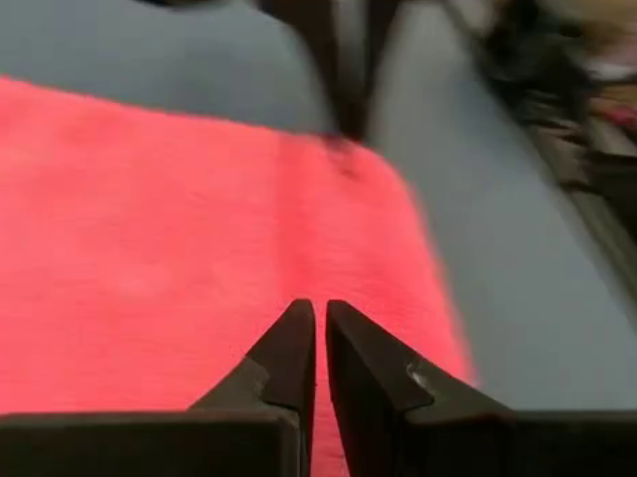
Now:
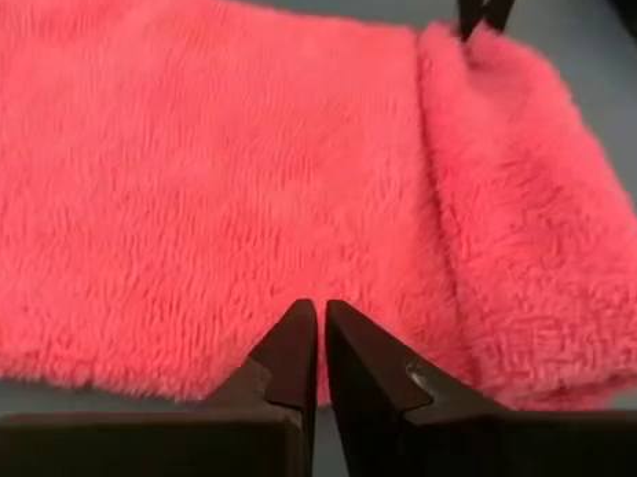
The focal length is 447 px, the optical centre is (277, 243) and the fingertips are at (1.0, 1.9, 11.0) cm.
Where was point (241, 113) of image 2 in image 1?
[133, 209]
